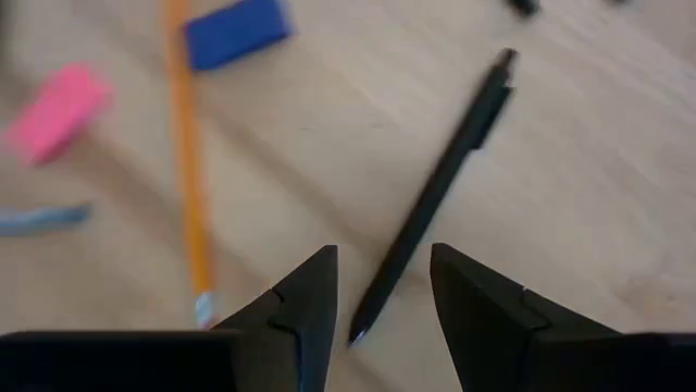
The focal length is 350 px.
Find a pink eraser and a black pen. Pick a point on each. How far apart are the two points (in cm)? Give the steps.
Pink eraser: at (57, 111), depth ≈ 17.1 cm
Black pen: at (435, 195), depth ≈ 15.7 cm
Gap in the image plane ≈ 18.7 cm
Depth gap = 17.1 − 15.7 = 1.4 cm
Straight-line distance = √(gap in the image plane² + depth gap²) = √(18.7² + 1.4²) = 18.8 cm
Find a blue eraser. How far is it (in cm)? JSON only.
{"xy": [235, 31], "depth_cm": 16.2}
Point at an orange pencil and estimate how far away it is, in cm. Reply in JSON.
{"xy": [186, 152], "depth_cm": 16.8}
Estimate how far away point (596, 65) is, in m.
0.15
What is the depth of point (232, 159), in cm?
16.7
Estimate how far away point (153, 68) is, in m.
0.17
